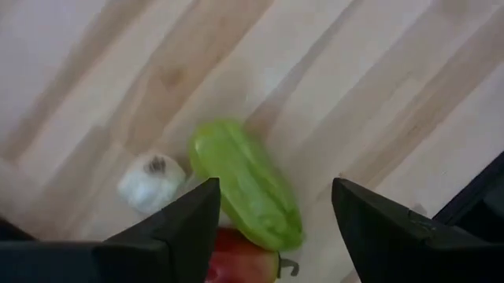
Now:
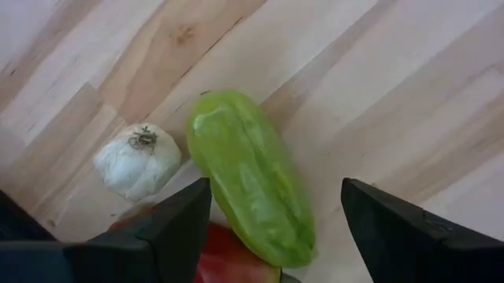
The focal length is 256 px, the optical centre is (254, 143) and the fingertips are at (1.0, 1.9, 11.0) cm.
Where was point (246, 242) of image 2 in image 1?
[247, 235]
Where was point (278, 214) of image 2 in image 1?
[271, 207]
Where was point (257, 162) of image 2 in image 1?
[249, 171]
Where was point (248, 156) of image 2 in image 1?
[241, 167]
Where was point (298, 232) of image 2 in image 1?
[288, 219]
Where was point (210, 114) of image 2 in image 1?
[208, 137]
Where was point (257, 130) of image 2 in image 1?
[246, 146]
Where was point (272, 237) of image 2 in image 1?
[268, 225]
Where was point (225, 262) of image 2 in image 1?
[233, 257]
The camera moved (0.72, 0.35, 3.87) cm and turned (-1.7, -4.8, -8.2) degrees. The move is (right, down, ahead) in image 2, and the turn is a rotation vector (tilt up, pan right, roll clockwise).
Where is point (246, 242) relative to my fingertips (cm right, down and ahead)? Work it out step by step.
Match in image 1: (247, 235)
Lens distortion: small
Without the rotation = (247, 235) rotated by (1.7, 4.8, 8.2) degrees = (256, 226)
Shift in y = 226 - 242 = -16 px
Pixels from centre = 226 - 143 = 83 px
Depth = (focal length · move down - pixels from centre · move ahead) / shift = (256 · 0.35 - 83 · 3.87) / (-16) = (89.6 - 321.21) / (-16) = -231.61 / (-16) = 14.5 cm
Right of the camera = (x - centre x) · depth / focal length = (246 - 254) · 14.5 / 256 = -0.5 cm
Down from the camera = (y - centre y) · depth / focal length = (242 - 143) · 14.5 / 256 = 5.6 cm
From the fingertips = (right, down, depth) - fingertips = (-0.5, 5.6, 14.5) - (1.0, 1.9, 11.0) = (-1.5, 3.7, 3.5) cm
Between the fingers? no
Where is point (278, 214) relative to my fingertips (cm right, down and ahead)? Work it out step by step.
Match in image 1: (271, 207)
Lens distortion: small
Without the rotation = (271, 207) rotated by (1.7, 4.8, 8.2) degrees = (284, 203)
Shift in y = 203 - 214 = -11 px
Pixels from centre = 203 - 143 = 60 px
Depth = (focal length · move down - pixels from centre · move ahead) / shift = (256 · 0.35 - 60 · 3.87) / (-11) = (89.6 - 232.2) / (-11) = -142.6 / (-11) = 13.0 cm
Right of the camera = (x - centre x) · depth / focal length = (278 - 254) · 13.0 / 256 = 1.2 cm
Down from the camera = (y - centre y) · depth / focal length = (214 - 143) · 13.0 / 256 = 3.6 cm
From the fingertips = (right, down, depth) - fingertips = (1.2, 3.6, 13.0) - (1.0, 1.9, 11.0) = (0.2, 1.7, 2.0) cm
Between the fingers? no
